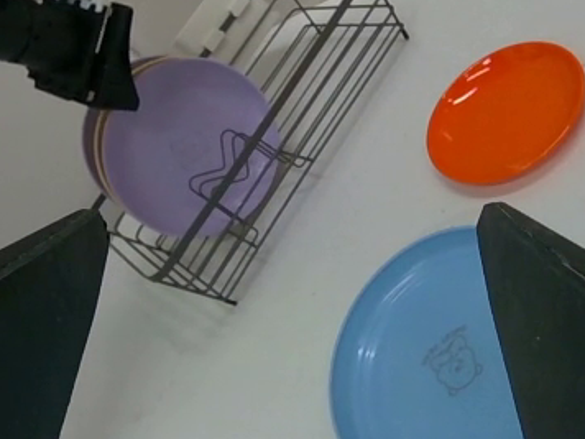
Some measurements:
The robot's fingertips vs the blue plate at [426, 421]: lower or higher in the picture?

higher

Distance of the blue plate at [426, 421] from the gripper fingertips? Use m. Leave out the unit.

0.354

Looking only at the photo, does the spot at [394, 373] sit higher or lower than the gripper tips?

lower

